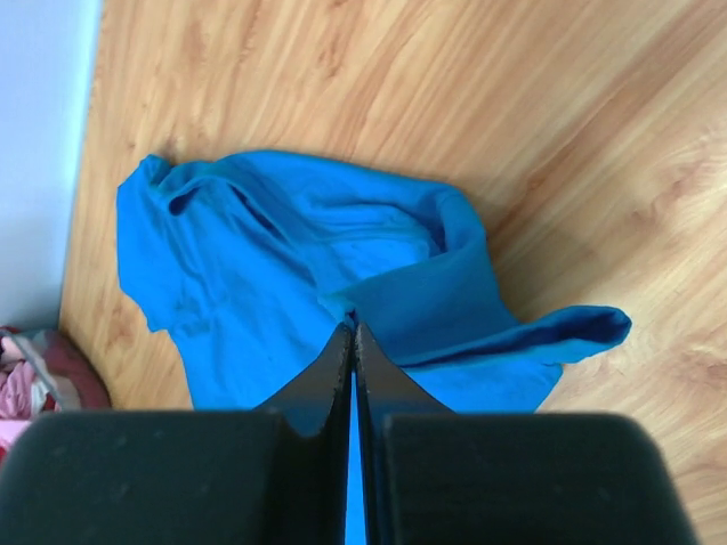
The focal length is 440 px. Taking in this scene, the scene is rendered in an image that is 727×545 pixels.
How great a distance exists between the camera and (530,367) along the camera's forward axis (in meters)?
0.28

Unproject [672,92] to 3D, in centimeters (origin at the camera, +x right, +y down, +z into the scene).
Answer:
(15.1, -8.8, 21.5)

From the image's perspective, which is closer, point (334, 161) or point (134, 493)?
point (134, 493)

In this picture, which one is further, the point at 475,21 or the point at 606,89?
the point at 475,21

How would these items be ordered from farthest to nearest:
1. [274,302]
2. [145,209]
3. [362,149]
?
[145,209], [274,302], [362,149]

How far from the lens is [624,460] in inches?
1.28

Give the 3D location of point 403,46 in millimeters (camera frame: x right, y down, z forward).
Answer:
(26, -146, 282)

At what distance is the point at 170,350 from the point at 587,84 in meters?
0.54

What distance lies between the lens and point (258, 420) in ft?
0.11

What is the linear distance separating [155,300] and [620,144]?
49.7 cm

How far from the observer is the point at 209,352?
494 millimetres

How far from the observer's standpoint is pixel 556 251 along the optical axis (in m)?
0.27

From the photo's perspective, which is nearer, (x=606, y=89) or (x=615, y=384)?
(x=606, y=89)

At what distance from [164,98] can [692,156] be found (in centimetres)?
43.2

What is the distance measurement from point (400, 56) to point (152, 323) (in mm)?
441

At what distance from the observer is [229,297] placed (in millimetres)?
444

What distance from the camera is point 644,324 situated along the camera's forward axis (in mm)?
251

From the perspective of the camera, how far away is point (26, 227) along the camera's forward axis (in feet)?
2.00

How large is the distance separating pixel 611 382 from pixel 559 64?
0.19 m

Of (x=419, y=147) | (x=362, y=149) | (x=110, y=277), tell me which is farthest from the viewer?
(x=110, y=277)

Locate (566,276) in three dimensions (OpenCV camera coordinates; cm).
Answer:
(12.3, 0.2, 26.8)

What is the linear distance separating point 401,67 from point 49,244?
63.2cm

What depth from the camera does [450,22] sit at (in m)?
0.26
